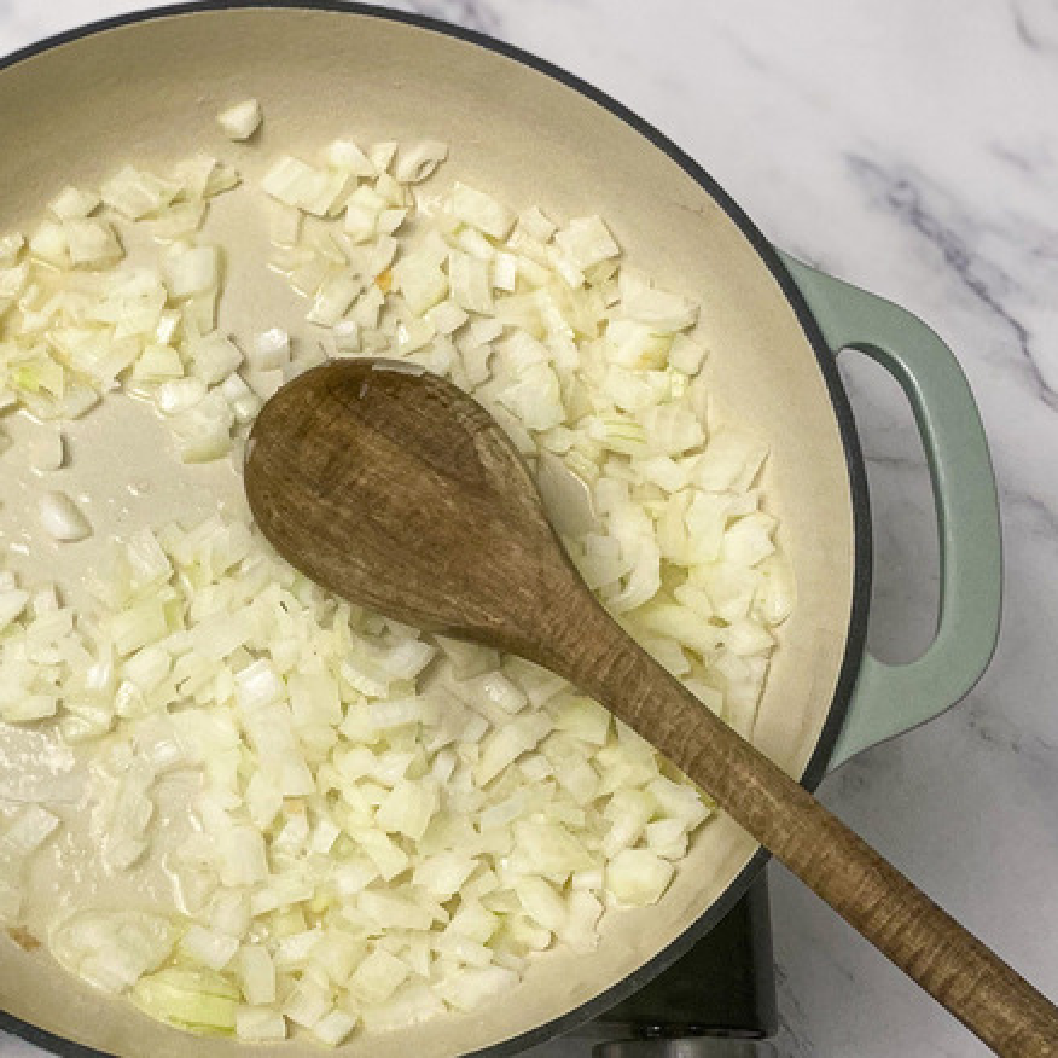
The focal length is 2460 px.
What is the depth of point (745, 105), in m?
0.831
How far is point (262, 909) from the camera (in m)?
0.661
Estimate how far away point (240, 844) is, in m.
0.663
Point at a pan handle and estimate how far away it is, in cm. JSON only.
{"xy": [952, 501], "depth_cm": 64.3}
